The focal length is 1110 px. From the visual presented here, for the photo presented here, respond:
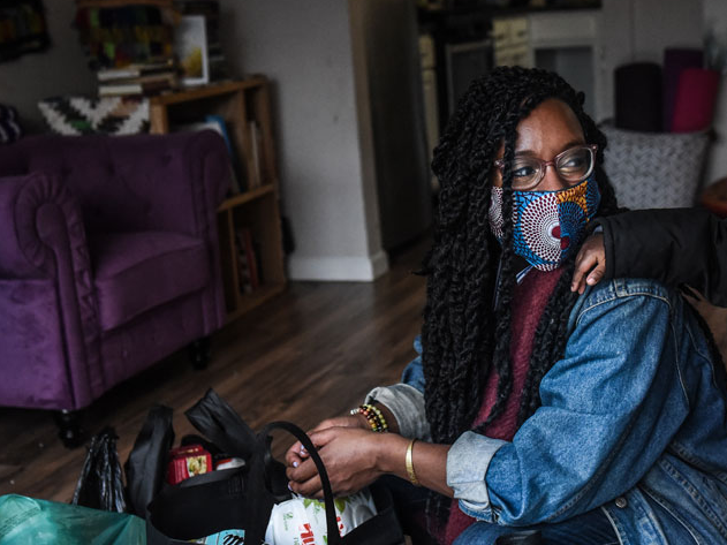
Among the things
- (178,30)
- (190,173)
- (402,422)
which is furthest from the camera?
(178,30)

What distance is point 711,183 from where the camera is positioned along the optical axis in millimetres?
3936

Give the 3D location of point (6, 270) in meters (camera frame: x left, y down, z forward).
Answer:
(0.89, -0.01, 2.79)

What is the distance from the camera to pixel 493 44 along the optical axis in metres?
6.26

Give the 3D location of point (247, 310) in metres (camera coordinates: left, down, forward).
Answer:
(0.43, 0.14, 4.09)

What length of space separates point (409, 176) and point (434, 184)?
70 cm

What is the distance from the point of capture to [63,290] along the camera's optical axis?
111 inches

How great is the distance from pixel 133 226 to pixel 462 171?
217 cm

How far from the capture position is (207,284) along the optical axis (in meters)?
3.43

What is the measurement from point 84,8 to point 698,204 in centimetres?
222

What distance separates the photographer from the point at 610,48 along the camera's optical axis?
3972mm

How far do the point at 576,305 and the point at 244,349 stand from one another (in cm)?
233

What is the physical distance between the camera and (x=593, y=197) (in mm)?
1477

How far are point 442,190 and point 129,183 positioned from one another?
212 centimetres

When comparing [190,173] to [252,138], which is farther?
[252,138]

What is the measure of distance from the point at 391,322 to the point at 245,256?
0.71 metres

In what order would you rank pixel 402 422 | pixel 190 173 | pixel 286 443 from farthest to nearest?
pixel 190 173, pixel 286 443, pixel 402 422

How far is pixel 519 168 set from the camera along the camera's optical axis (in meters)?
1.46

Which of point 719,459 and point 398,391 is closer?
point 719,459

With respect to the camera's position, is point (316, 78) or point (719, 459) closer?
point (719, 459)

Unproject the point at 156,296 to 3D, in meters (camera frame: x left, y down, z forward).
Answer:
(0.58, 0.07, 3.14)

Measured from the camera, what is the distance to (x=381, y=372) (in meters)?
3.30

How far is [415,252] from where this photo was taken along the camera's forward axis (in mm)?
4994
